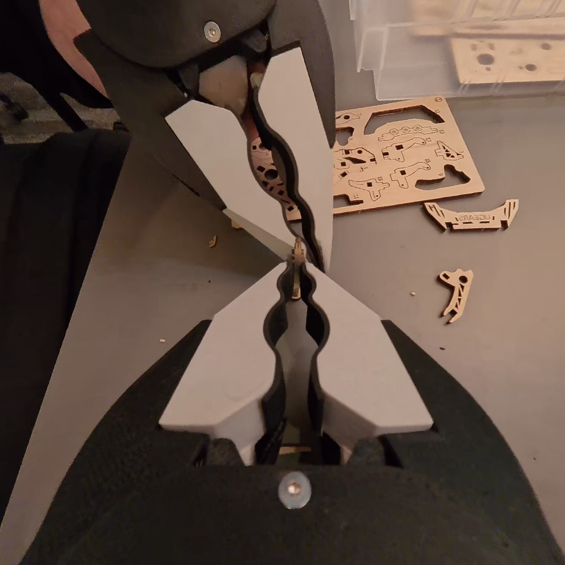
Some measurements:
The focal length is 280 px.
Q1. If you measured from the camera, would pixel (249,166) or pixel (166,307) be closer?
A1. Pixel (249,166)

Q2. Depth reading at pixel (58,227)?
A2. 21.3 centimetres

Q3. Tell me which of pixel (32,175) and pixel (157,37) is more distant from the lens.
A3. Pixel (32,175)

